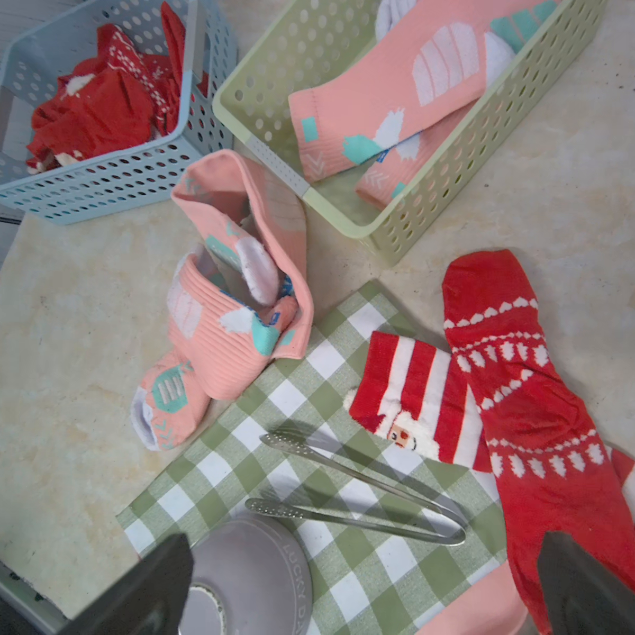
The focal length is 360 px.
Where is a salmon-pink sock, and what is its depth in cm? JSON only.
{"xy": [425, 71], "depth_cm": 29.8}
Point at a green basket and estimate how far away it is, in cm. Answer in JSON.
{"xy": [319, 36], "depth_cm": 33.9}
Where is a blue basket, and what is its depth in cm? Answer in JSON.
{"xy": [115, 181], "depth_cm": 38.8}
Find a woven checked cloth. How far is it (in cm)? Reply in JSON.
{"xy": [387, 580], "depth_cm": 26.5}
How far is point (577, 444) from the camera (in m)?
0.245
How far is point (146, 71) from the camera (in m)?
0.364
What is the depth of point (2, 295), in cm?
48.2
